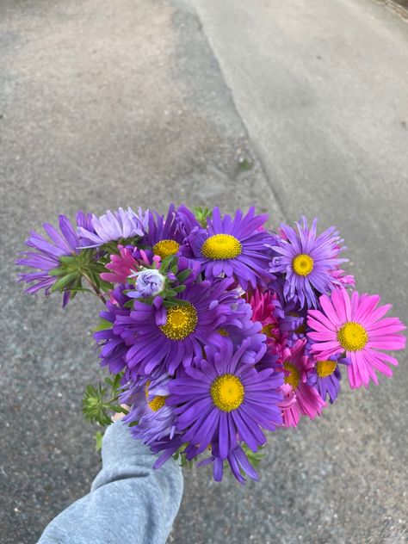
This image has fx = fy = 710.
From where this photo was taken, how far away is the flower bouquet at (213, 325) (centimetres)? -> 47.0 centimetres
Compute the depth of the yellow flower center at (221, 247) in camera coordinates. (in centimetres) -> 50.8 centimetres
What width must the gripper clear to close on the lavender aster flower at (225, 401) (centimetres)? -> 7.1 centimetres
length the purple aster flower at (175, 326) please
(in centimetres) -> 8.4 centimetres
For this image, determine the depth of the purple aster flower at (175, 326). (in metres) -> 0.472 metres
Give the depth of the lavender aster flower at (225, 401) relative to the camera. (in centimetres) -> 47.4 centimetres
